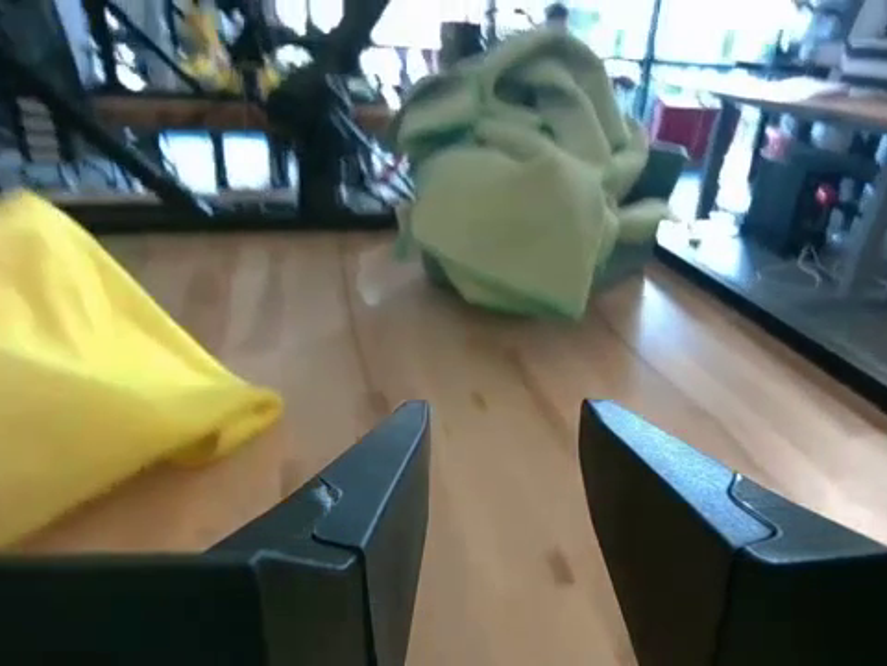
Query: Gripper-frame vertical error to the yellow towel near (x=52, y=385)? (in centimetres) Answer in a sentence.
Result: The gripper's vertical error to the yellow towel near (x=52, y=385), expressed in its own frame, is 5.0 cm down.
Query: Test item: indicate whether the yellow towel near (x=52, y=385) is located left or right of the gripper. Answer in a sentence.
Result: Relative to my fingers, the yellow towel near (x=52, y=385) is on my left.
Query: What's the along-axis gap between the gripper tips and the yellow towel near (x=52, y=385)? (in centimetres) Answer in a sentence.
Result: The fingertips would draw even with the yellow towel near (x=52, y=385) after a forward move of 12.2 cm.
